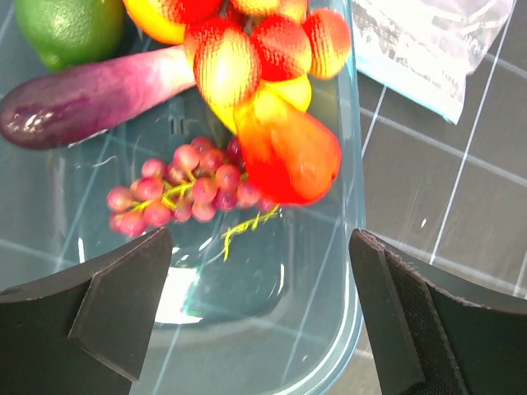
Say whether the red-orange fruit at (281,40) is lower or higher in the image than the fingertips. Higher.
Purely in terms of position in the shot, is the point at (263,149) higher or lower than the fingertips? Higher.
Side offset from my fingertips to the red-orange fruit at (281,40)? Right: 0.011 metres.
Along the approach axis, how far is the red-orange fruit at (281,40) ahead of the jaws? Roughly 0.093 metres.
